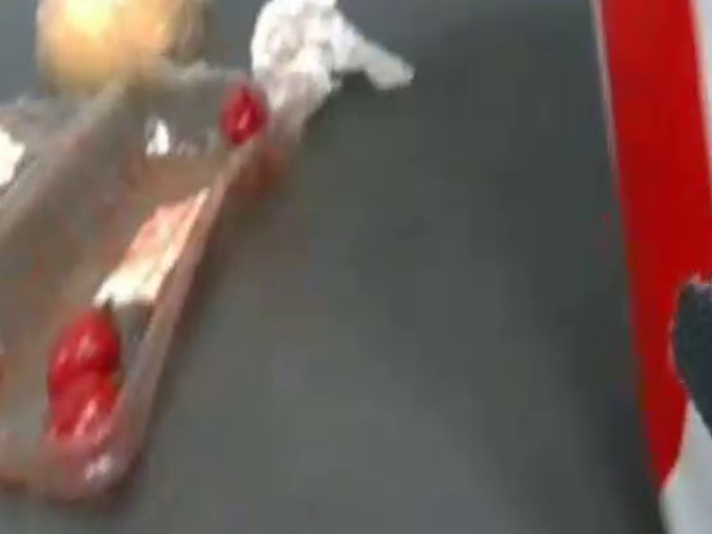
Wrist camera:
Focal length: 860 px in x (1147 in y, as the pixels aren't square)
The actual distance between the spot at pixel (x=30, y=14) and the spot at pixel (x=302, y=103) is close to 10.9 inches.
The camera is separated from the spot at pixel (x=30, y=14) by 22.6 inches.
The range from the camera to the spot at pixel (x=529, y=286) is 12.5 inches.
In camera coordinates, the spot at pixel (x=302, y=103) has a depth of 15.5 inches.
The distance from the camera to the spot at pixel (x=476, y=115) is 16.1 inches.
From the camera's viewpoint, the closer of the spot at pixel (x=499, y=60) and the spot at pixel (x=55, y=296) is the spot at pixel (x=55, y=296).
